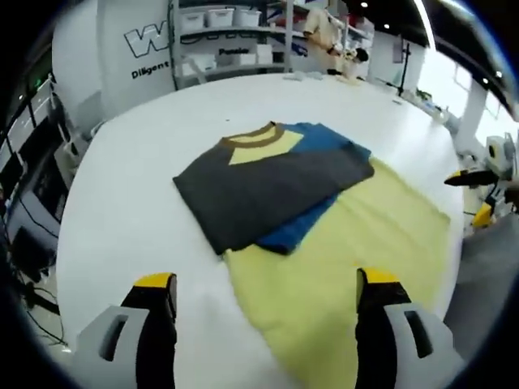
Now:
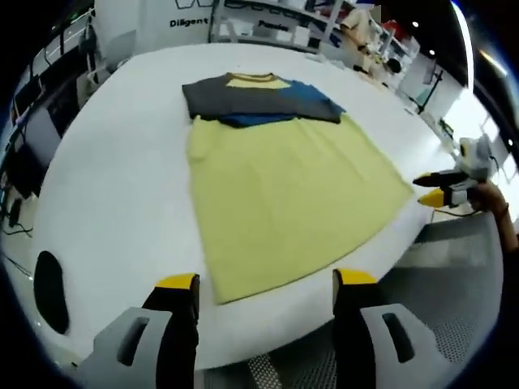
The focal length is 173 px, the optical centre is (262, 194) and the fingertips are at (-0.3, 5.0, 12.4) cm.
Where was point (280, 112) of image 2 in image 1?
[324, 196]
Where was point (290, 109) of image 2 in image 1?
[329, 183]
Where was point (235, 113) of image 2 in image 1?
[274, 226]
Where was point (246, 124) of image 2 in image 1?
[294, 242]
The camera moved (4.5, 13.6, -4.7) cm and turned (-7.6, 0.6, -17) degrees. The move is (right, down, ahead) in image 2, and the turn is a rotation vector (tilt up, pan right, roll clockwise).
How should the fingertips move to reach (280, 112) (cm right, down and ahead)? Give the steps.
In image 1: (324, 196)
Lens distortion: too large to triangulate
Depth by eye ≈ 26.6 cm
Right of the camera ≈ 2.9 cm
Down from the camera ≈ -13.8 cm
From the fingertips = (right, down, depth) - fingertips = (2.9, -13.8, 26.6) - (-0.3, 5.0, 12.4) = (3.2, -18.8, 14.2) cm
Between the fingers? no
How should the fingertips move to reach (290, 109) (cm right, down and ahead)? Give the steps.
In image 1: (329, 183)
Lens distortion: too large to triangulate
Depth by eye ≈ 28.3 cm
Right of the camera ≈ 5.0 cm
Down from the camera ≈ -15.5 cm
From the fingertips = (right, down, depth) - fingertips = (5.0, -15.5, 28.3) - (-0.3, 5.0, 12.4) = (5.3, -20.5, 15.9) cm
Between the fingers? no
